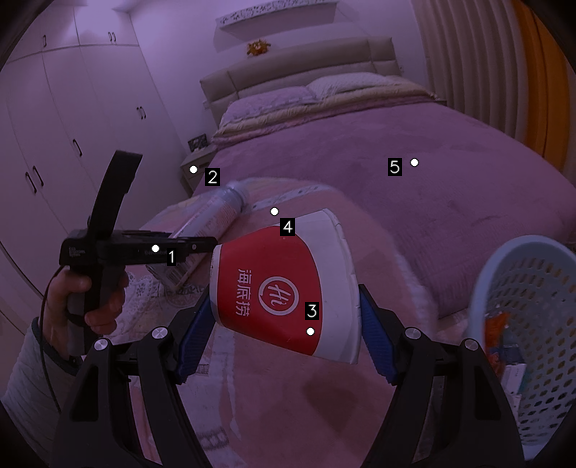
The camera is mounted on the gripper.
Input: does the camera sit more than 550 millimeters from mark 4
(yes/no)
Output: no
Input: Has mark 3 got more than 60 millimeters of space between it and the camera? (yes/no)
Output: yes
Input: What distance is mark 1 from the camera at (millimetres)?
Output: around 168 millimeters
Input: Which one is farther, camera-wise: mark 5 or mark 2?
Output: mark 2
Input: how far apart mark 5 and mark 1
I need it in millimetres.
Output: around 758 millimeters
